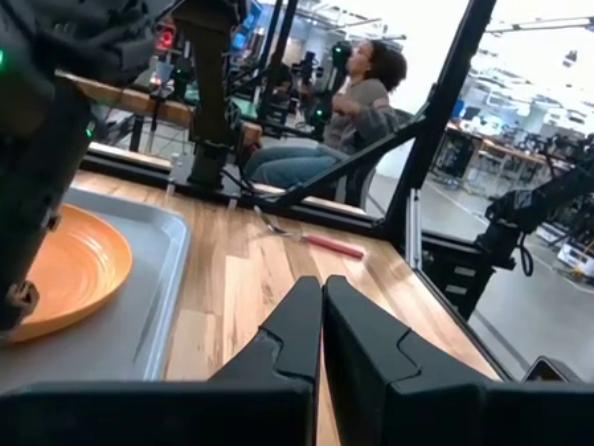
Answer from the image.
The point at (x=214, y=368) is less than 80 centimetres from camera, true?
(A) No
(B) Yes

(B)

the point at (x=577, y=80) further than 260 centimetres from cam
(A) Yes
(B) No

(A)

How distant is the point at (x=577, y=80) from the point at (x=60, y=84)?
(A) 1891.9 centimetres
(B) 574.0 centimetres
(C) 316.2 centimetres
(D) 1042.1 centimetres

(B)

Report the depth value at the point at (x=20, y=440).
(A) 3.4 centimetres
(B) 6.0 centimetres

(A)

